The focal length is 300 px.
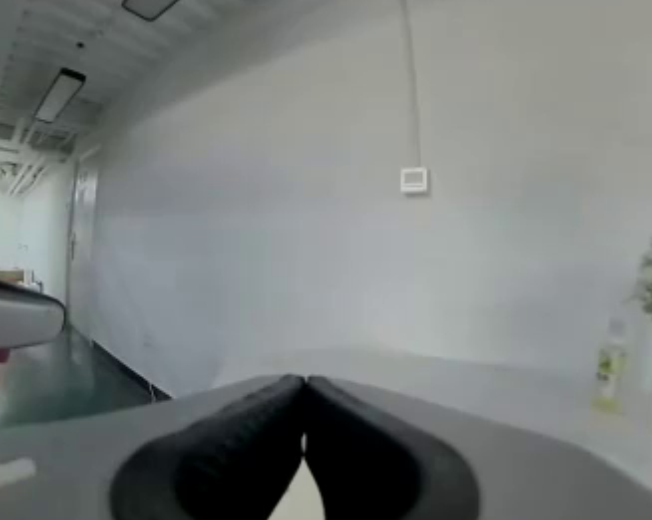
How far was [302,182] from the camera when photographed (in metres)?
1.247

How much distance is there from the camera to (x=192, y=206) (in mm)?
1645

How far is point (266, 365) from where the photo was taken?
1.350 metres

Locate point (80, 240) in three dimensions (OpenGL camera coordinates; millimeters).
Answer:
(-2786, 179, -2817)

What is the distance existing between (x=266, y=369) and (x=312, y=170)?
0.921 m

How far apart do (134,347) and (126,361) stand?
0.240m

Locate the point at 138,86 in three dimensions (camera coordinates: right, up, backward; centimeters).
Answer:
(-168.9, 155.4, -216.5)

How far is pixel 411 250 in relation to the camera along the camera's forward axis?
3.348ft

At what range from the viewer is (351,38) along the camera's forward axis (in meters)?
1.118

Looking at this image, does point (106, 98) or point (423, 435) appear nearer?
point (423, 435)

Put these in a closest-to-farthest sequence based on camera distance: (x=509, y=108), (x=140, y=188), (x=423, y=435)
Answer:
(x=423, y=435) → (x=509, y=108) → (x=140, y=188)

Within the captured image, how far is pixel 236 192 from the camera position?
1449 millimetres

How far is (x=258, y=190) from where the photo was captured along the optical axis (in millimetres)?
1376

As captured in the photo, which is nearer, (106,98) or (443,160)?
(443,160)

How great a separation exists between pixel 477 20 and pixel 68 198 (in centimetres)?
460.5

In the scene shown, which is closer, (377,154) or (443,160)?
(443,160)

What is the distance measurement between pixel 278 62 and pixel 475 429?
1648mm

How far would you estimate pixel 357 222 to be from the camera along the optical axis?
1120mm

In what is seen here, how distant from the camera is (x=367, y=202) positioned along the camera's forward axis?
1.099m

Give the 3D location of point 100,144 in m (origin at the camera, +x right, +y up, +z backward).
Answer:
(-2.419, 1.214, -2.595)

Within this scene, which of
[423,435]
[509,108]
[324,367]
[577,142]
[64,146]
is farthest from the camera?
[64,146]

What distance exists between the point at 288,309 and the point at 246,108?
1052 millimetres

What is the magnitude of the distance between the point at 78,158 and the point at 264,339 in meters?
3.735
